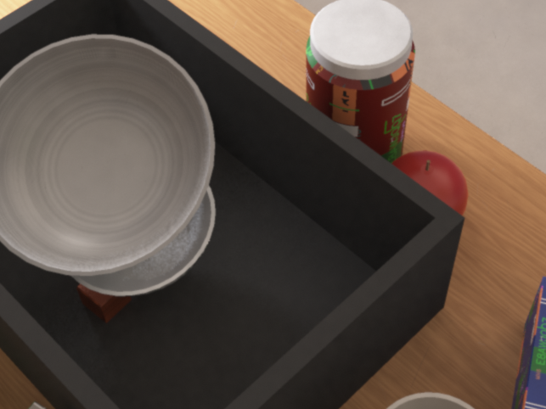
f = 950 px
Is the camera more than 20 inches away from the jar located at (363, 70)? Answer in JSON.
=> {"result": true}
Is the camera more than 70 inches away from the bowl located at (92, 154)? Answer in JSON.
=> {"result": false}
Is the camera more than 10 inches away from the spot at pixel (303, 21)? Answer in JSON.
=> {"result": true}
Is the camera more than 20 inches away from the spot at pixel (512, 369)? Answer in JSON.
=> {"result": true}
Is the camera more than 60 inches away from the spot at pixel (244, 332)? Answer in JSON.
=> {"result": false}
